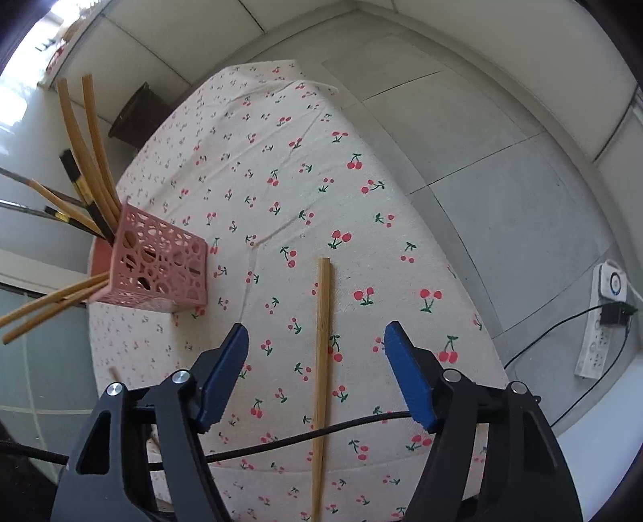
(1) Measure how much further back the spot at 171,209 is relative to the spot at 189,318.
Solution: 5.3 centimetres
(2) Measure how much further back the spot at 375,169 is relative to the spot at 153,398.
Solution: 11.9 centimetres
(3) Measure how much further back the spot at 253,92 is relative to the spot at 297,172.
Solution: 5.7 centimetres
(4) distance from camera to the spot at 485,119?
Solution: 38.5 centimetres
